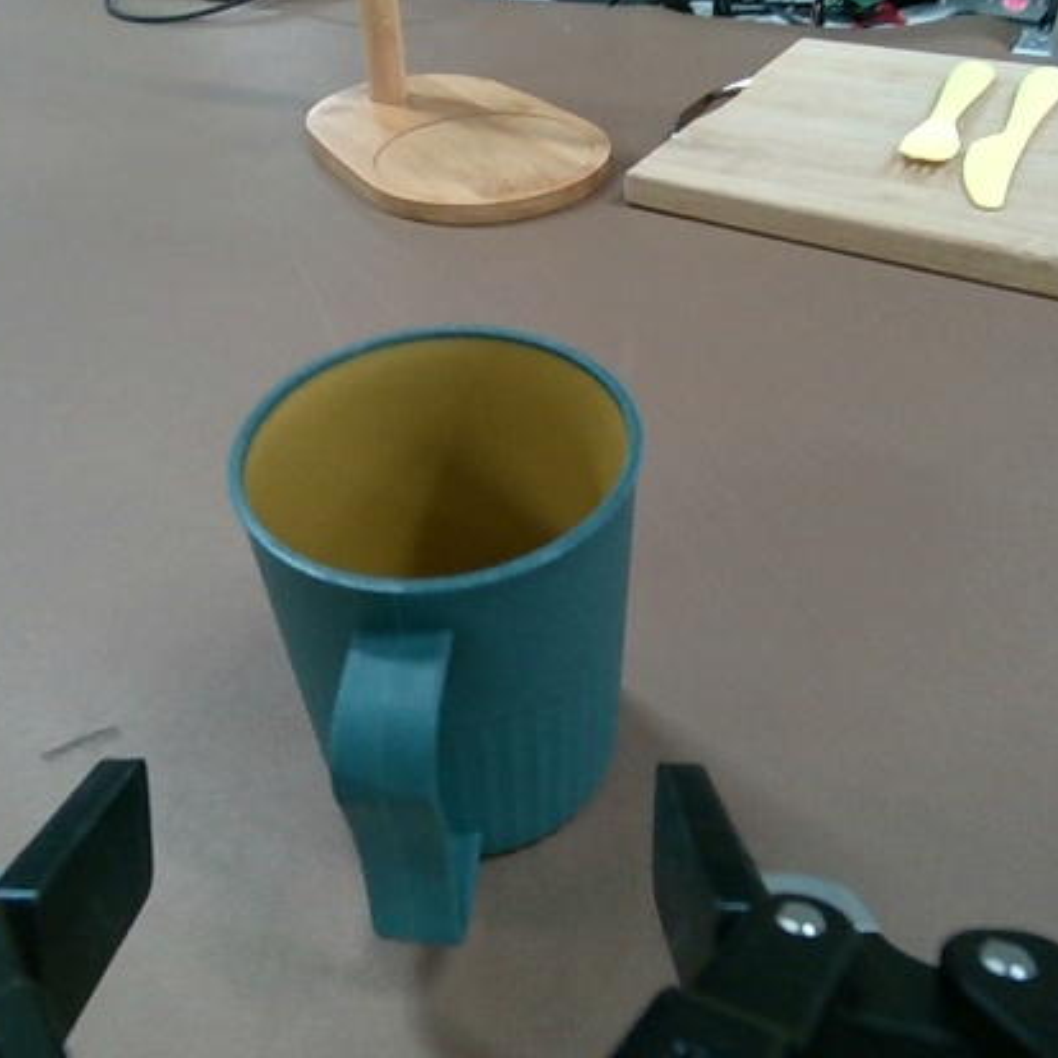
[INFO] estimated width of the teal cup: 0.071 m
[INFO] the small handle seen at (x=389, y=698)-the teal cup closer to camera: the small handle
[INFO] the teal cup seen at (x=435, y=484) to the small handle seen at (x=389, y=698) straight line: 0.097 m
[INFO] the teal cup longest dimension: 0.120 m
